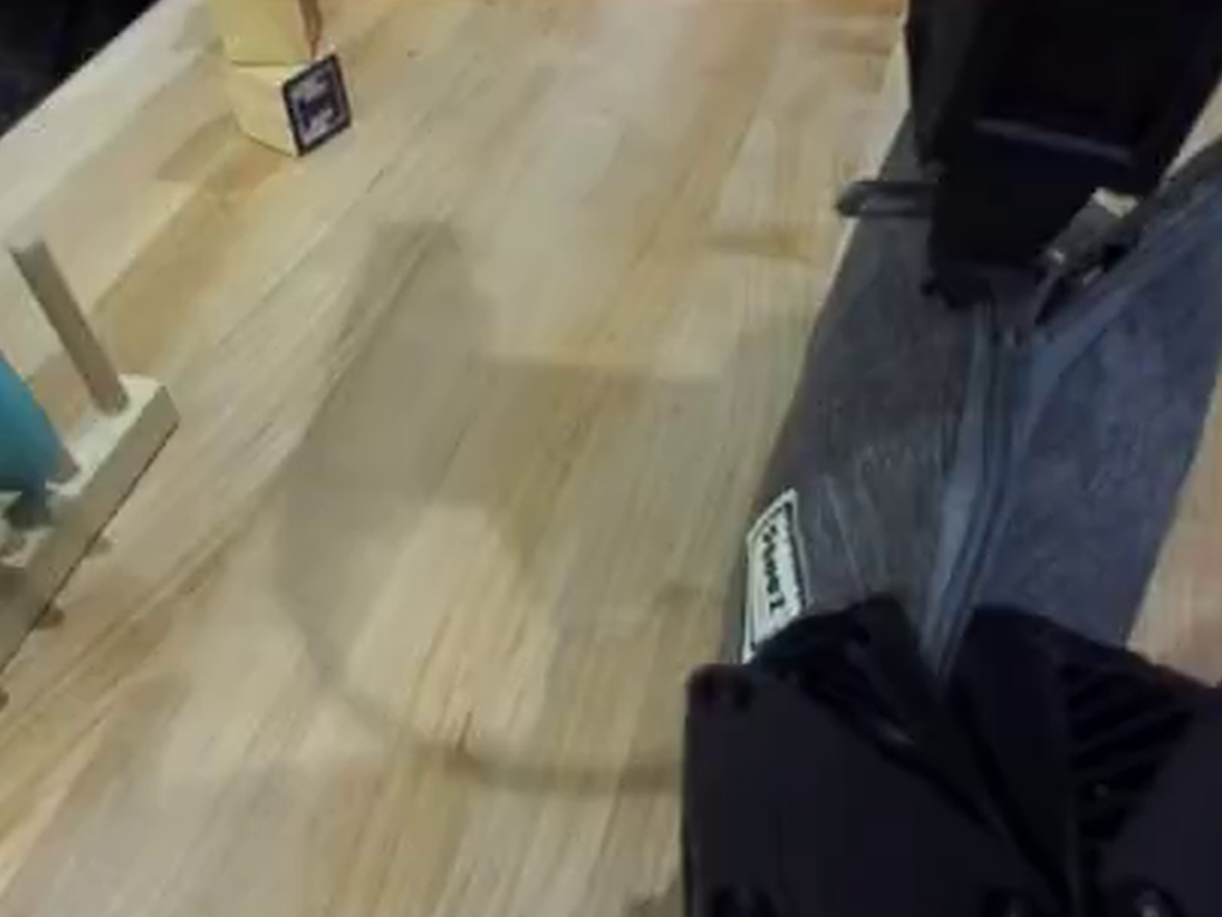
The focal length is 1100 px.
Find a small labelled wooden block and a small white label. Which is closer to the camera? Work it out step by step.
Small labelled wooden block: pixel (288, 98), depth: about 39.3 cm
Small white label: pixel (776, 565), depth: about 24.2 cm
Comparison: 24.2 < 39.3
Closer to the camera: small white label
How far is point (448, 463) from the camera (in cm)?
31.8
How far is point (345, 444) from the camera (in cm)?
32.1
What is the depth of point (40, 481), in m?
0.276
